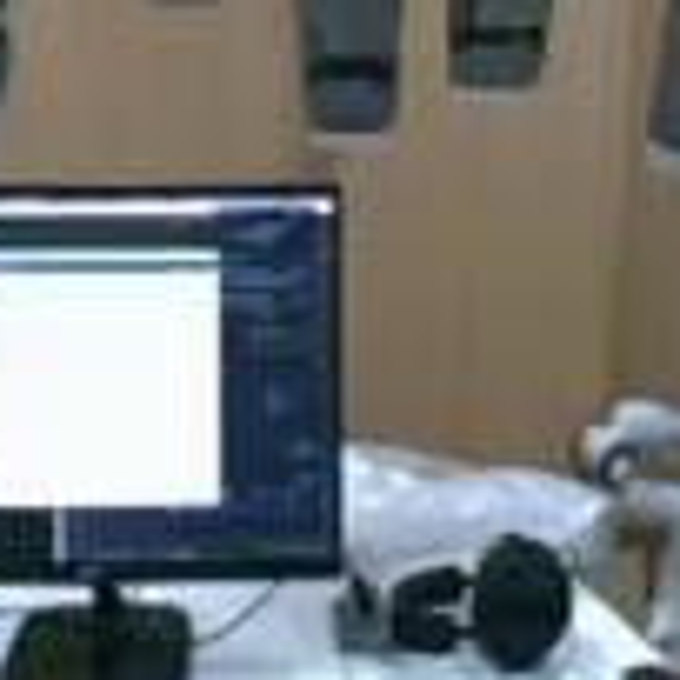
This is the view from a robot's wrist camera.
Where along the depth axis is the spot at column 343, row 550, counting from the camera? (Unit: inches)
40.1

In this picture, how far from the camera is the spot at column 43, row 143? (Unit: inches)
101.7

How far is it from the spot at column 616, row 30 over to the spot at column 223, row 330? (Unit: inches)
84.3

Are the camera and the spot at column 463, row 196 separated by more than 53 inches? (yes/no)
Yes.

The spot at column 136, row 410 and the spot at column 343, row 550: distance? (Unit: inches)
10.1

